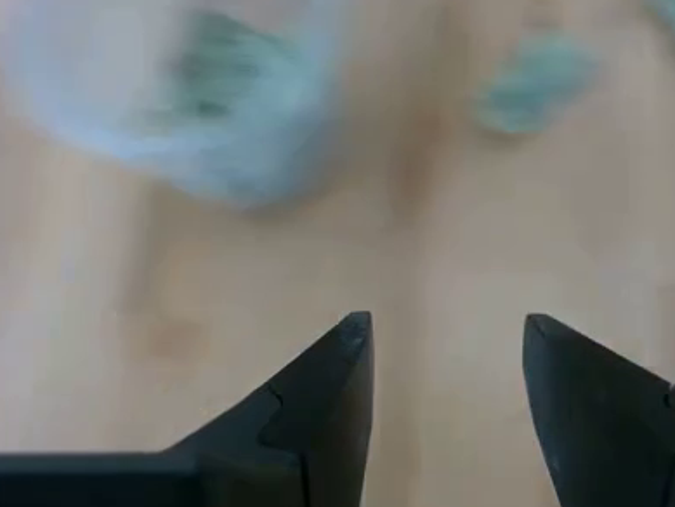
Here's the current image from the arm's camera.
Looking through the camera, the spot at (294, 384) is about 3.0 inches away.
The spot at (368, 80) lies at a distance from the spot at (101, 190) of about 5.1 inches.
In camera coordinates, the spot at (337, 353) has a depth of 3.4 inches.
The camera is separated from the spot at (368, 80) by 9.9 inches.
